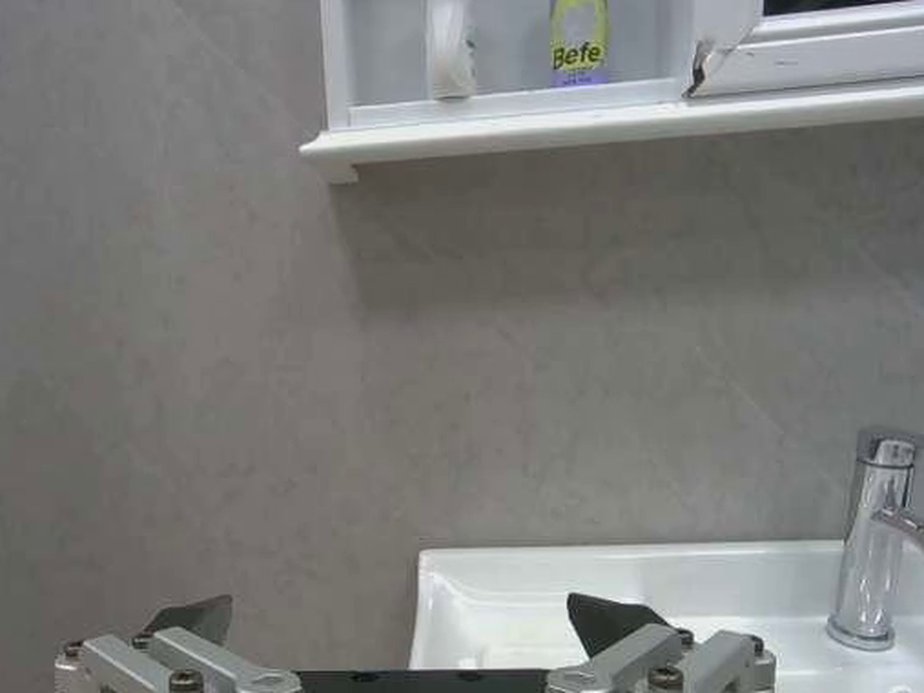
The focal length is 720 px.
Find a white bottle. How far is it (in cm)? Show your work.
Pixel: (456, 82)
Opposite edges: (427, 47), (472, 47)
Size in pixels = 472 - 427 = 45 px
Actual size ≈ 3.6 cm
Depth = focal length · actual size / size in pixels = 720 · 3.6 / 45 = 57.6 cm
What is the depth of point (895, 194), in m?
0.625
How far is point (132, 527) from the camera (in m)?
0.781
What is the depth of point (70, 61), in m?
0.686
